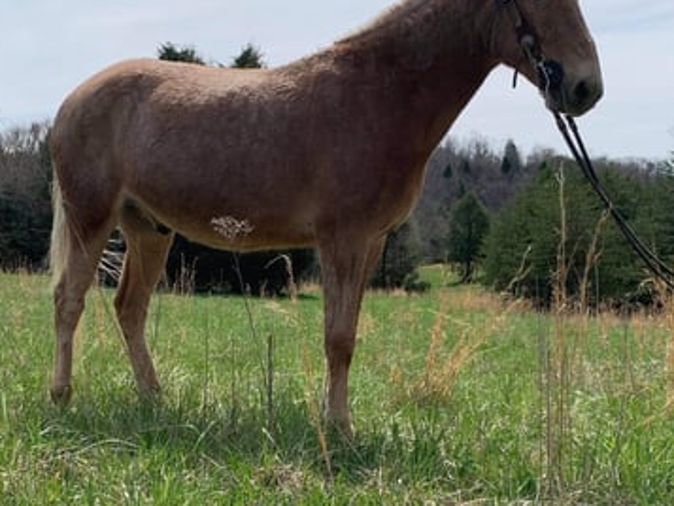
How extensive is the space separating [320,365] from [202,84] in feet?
9.22

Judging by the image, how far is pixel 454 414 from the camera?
4323 millimetres

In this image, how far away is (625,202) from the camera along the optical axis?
33644 millimetres

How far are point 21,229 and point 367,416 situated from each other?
2036 centimetres

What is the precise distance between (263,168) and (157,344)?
3.10 meters

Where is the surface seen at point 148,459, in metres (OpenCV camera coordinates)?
(-0.78, 0.85, 3.00)

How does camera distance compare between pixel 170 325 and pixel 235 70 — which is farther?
pixel 170 325

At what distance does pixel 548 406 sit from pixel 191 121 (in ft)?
8.75

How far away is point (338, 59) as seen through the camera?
14.0 feet

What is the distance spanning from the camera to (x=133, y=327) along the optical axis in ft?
15.5

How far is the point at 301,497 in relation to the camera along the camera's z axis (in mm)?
2709

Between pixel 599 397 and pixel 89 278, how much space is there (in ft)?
11.1

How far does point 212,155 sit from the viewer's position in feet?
13.8

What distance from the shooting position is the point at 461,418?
164 inches

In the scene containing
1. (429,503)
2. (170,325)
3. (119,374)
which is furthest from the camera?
(170,325)

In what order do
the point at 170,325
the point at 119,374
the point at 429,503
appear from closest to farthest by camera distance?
the point at 429,503 < the point at 119,374 < the point at 170,325

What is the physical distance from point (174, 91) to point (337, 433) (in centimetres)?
226

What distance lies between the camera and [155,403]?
4.05m

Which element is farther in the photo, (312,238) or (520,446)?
(312,238)

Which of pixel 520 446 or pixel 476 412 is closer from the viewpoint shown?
pixel 520 446

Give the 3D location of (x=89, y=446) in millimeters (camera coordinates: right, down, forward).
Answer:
(-1066, 832, 3133)

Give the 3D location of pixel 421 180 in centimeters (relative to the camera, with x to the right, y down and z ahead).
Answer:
(46, -40, 429)

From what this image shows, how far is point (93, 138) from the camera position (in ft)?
15.2
